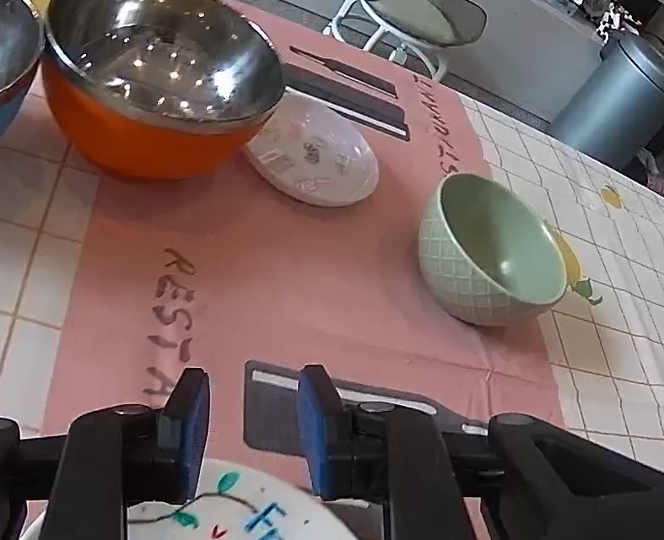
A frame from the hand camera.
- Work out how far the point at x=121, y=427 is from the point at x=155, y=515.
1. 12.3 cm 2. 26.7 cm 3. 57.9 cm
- 1.
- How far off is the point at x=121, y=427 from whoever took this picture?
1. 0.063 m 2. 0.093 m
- 2.
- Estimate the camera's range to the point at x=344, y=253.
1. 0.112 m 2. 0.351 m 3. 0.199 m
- 2.
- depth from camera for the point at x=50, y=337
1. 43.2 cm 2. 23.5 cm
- 2.
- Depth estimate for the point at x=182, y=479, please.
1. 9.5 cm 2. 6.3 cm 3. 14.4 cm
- 1.
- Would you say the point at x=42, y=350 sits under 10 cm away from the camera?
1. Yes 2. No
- 2.
